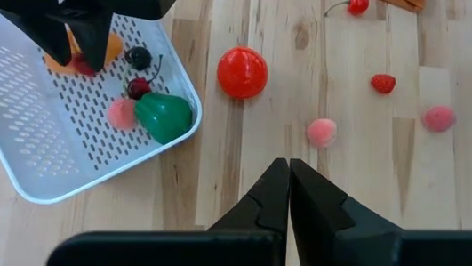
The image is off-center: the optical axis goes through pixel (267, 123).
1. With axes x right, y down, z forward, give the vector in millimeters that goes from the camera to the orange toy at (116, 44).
(-160, -84, 303)
